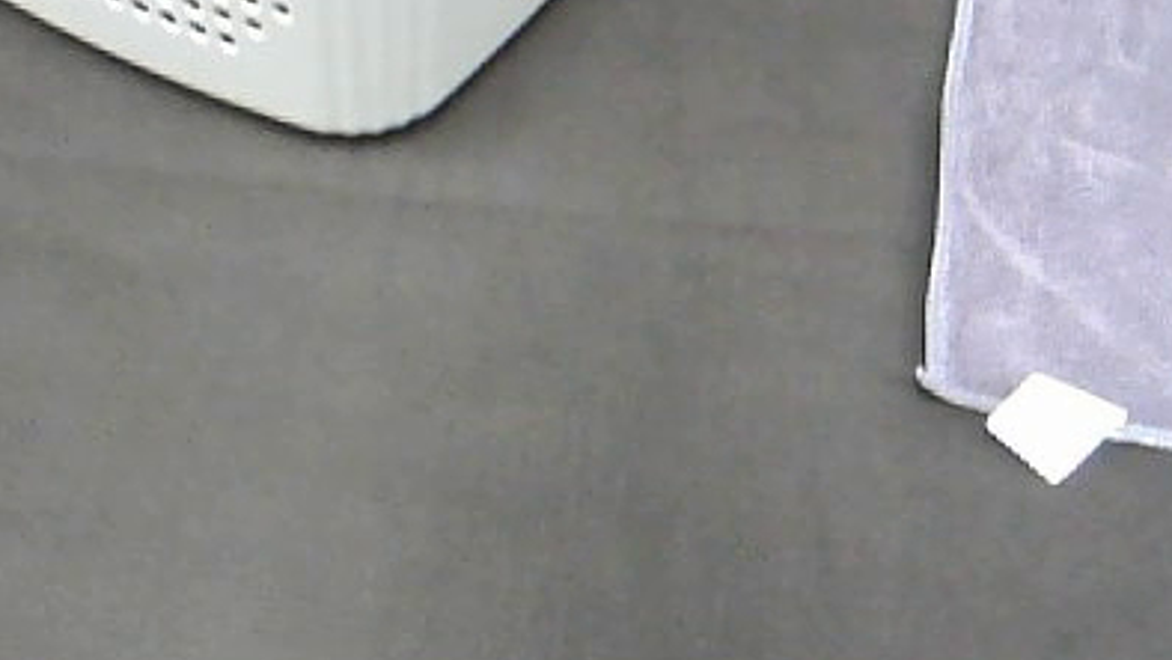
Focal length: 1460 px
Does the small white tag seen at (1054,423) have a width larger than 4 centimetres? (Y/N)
N
